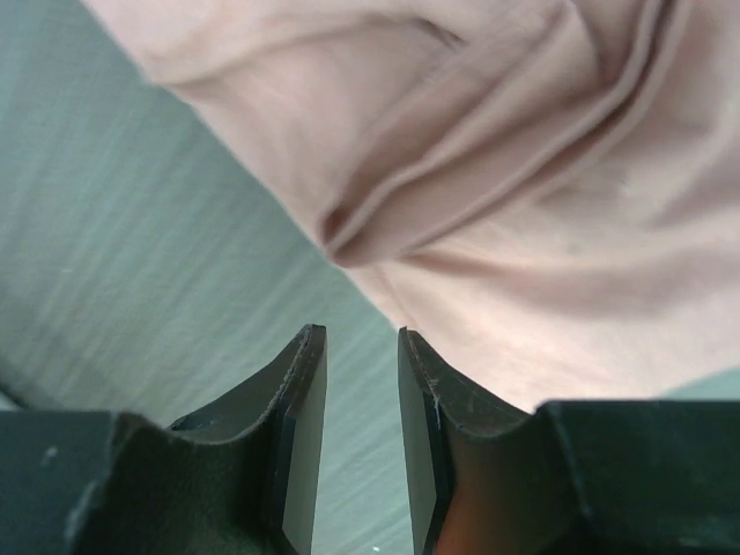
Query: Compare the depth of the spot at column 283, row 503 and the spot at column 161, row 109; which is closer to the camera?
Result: The spot at column 283, row 503
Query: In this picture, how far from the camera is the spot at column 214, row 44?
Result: 0.191 m
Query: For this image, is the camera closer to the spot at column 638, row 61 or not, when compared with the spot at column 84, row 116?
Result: Yes
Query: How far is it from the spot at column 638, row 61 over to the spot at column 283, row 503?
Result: 0.167 m
